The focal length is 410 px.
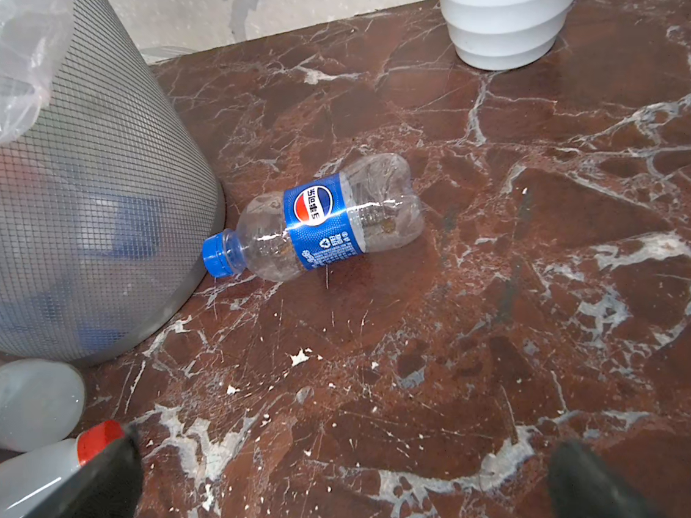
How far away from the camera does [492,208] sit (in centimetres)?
29.9

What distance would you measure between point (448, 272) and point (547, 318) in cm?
6.5

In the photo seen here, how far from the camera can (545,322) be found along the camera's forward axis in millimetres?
252

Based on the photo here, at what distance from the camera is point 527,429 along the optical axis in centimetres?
22.8

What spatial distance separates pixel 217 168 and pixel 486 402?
30.8 centimetres

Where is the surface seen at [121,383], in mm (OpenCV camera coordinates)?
(-166, 85, 310)

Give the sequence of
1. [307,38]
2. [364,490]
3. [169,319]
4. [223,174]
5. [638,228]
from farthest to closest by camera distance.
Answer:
[307,38], [223,174], [169,319], [638,228], [364,490]

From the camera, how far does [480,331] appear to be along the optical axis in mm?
259

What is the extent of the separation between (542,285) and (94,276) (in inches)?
11.31

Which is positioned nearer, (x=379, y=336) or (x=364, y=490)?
(x=364, y=490)

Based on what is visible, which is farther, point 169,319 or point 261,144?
point 261,144

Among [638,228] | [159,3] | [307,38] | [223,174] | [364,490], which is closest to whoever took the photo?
[364,490]

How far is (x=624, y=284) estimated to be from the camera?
250 millimetres

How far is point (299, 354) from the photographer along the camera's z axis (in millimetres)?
283

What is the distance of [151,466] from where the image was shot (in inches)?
10.73

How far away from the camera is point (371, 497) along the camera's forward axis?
23.2 centimetres

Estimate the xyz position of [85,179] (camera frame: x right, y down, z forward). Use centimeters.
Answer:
(-15.4, -4.5, 23.8)

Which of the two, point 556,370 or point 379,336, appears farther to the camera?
point 379,336

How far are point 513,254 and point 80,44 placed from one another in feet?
0.93

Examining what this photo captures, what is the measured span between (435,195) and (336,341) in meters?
0.13

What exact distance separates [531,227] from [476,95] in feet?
0.45

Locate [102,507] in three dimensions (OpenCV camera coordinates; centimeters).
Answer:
(-4.7, 4.4, 8.2)

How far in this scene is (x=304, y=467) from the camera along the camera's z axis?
24.8 cm
